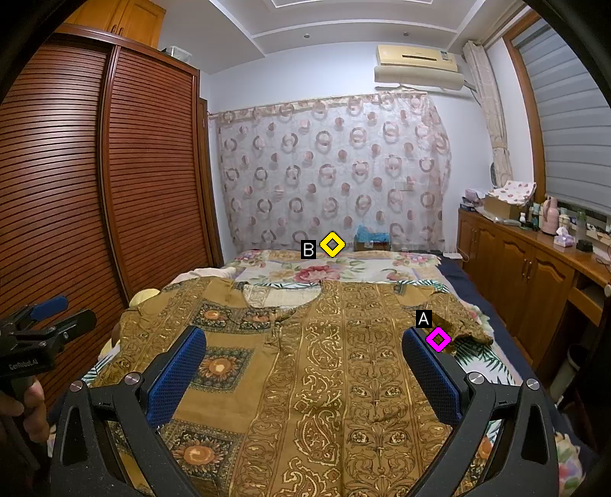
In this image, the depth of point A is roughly 0.34 m.
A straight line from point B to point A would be 1.96 m long.
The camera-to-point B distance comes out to 2.28 m.
